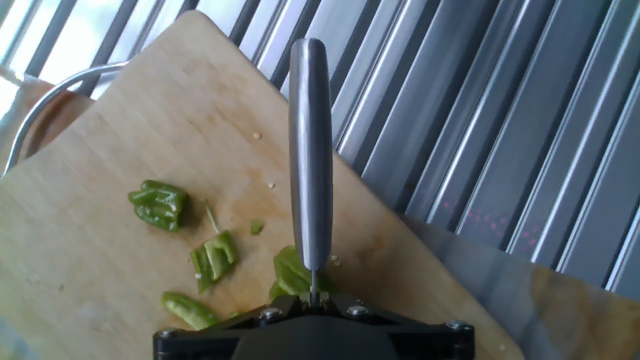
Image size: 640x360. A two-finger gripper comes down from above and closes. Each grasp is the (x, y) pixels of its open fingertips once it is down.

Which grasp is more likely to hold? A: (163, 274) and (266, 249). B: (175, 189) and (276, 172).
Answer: A

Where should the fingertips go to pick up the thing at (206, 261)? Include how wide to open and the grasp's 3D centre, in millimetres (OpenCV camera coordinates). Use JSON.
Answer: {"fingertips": [[163, 268], [265, 250]], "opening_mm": 68, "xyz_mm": [-72, 55, 300]}

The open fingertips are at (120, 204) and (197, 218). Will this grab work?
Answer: Yes

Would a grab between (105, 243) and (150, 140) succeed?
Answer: No

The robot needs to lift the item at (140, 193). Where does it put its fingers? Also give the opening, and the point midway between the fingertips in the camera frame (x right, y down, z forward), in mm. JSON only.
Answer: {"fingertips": [[119, 190], [201, 217]], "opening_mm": 56, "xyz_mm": [-107, 19, 298]}

